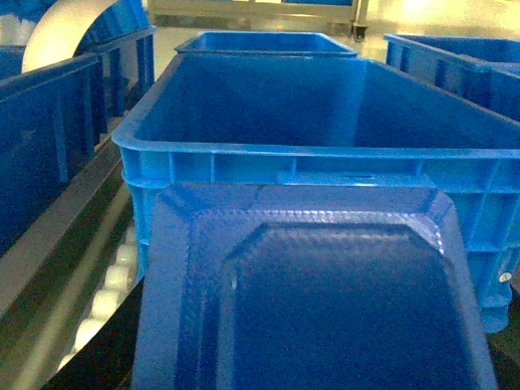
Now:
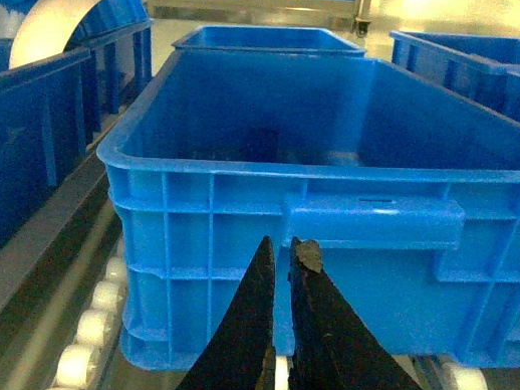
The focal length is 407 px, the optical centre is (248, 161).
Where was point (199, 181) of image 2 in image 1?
[201, 161]
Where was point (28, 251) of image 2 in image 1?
[45, 238]
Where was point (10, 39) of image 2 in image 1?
[22, 46]
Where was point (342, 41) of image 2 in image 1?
[337, 44]
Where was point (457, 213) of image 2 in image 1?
[429, 187]
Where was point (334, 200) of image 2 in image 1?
[320, 176]
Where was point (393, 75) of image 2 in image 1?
[382, 74]
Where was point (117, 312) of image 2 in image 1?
[128, 291]
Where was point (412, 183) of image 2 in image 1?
[388, 160]
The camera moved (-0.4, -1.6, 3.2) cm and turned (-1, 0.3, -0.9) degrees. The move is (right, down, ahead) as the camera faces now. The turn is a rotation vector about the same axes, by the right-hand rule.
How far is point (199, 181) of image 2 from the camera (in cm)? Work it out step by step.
Same point in image 1: (201, 161)
Lens distortion: small
Corrected for the turn = (201, 161) rotated by (1, -0.3, 0.9) degrees = (199, 153)
Shift in y = 153 - 181 = -28 px
Pixels from centre = 153 - 161 = -8 px
Depth = (focal length * move down - pixels from centre * move ahead) / shift = (407 * (-1.6) - (-8) * 3.2) / (-28) = (-651.2 - (-25.6)) / (-28) = -625.6 / (-28) = 22.3 cm
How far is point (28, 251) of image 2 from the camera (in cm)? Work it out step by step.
Same point in image 1: (45, 238)
Lens distortion: small
Corrected for the turn = (45, 238) rotated by (1, -0.3, 0.9) degrees = (42, 228)
Shift in y = 228 - 251 = -23 px
Pixels from centre = 228 - 161 = 67 px
Depth = (focal length * move down - pixels from centre * move ahead) / shift = (407 * (-1.6) - 67 * 3.2) / (-23) = (-651.2 - 214.4) / (-23) = -865.6 / (-23) = 37.6 cm
